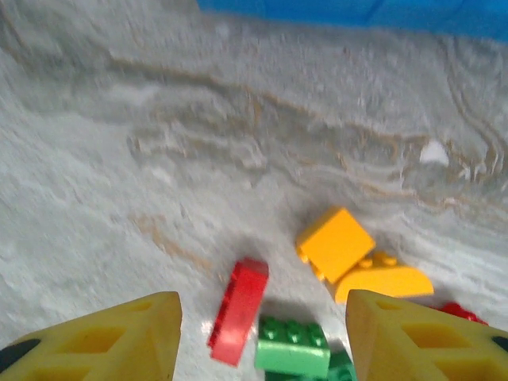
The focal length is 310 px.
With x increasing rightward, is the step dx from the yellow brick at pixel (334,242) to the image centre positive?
no

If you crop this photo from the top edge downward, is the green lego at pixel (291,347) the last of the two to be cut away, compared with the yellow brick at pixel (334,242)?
yes

